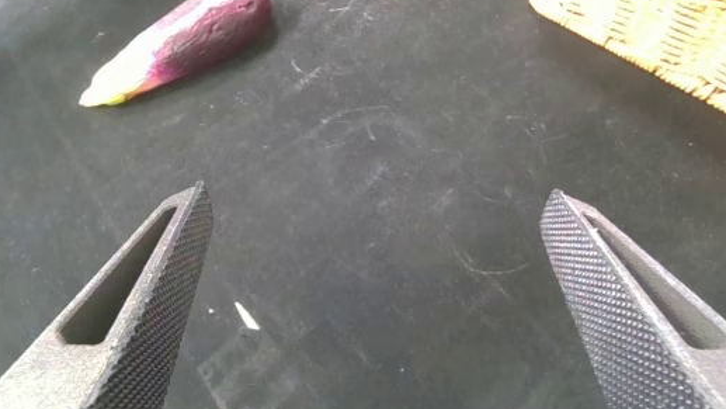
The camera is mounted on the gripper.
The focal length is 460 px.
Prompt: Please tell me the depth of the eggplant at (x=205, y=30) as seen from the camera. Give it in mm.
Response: 323 millimeters

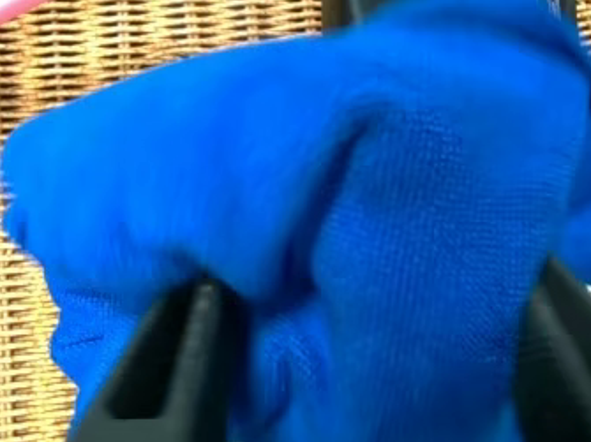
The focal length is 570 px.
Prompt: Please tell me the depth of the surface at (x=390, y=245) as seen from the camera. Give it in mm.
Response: 86 millimeters

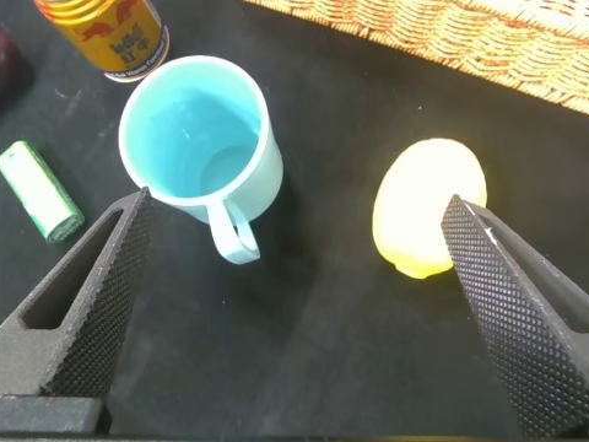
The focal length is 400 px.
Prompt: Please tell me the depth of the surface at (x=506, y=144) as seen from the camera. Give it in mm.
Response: 275 millimeters

